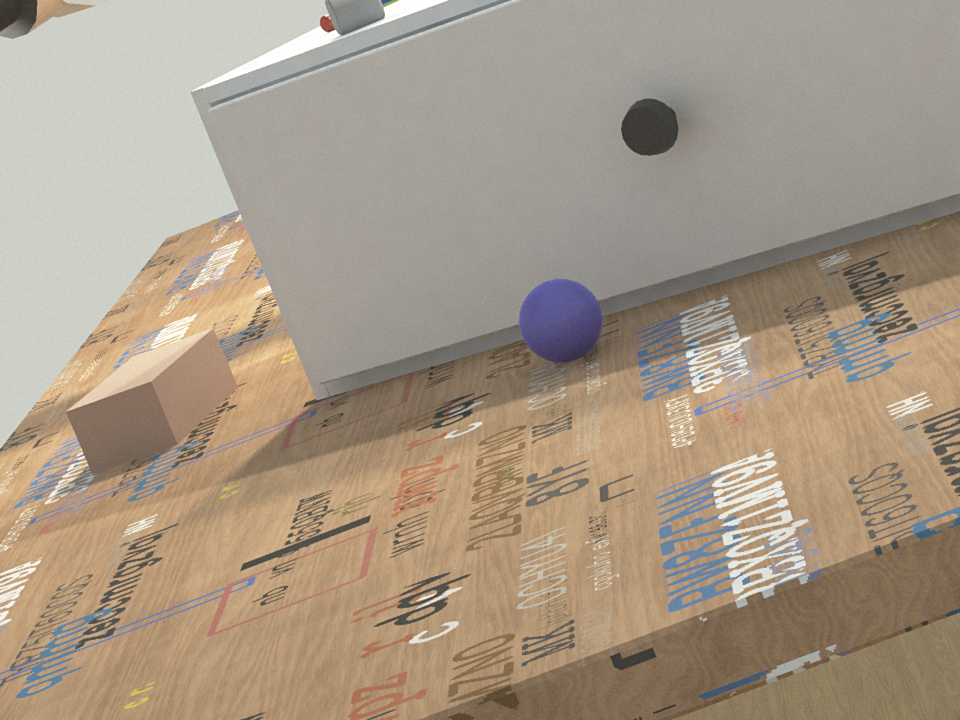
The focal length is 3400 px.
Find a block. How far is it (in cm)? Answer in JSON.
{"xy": [152, 401], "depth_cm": 183.0}
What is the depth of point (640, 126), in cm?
161.6
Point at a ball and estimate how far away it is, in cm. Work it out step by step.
Position in the image: (560, 320)
Edge pixels: (519, 320), (602, 320)
Size in the image = 602 - 519 = 83 px
Real size: about 3.9 cm
Depth = focal length * real size / size in the image = 3400 * 3.9 / 83 = 159.8 cm
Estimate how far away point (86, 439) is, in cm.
184.3
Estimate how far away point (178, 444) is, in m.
1.832
